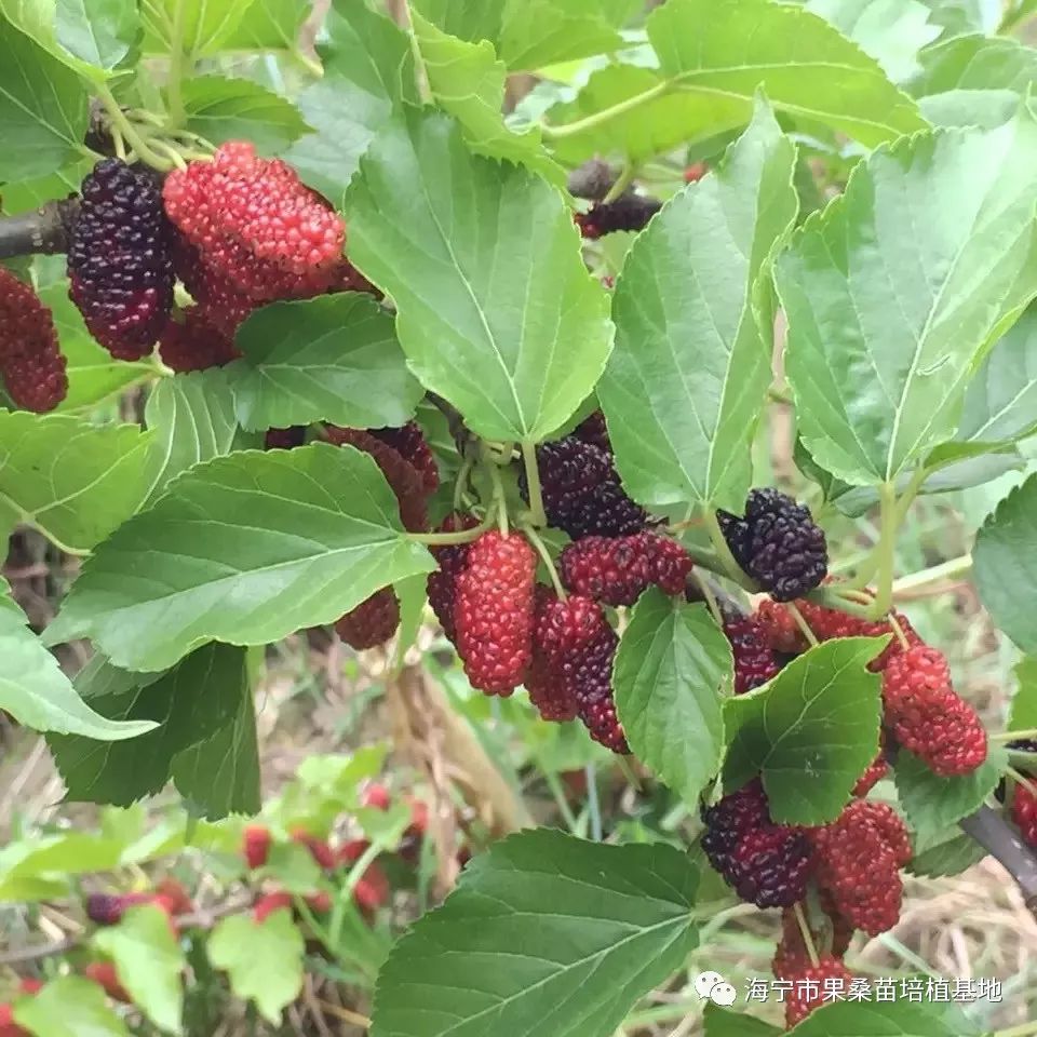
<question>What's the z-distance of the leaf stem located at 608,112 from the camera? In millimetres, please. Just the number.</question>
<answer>327</answer>
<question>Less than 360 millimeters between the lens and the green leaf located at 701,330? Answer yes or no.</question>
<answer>yes</answer>
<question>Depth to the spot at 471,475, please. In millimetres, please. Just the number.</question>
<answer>288</answer>
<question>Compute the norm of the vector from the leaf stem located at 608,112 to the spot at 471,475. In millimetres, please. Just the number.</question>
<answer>86</answer>
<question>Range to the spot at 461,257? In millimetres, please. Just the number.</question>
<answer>259</answer>
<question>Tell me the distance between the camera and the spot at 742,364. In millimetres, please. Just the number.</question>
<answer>256</answer>
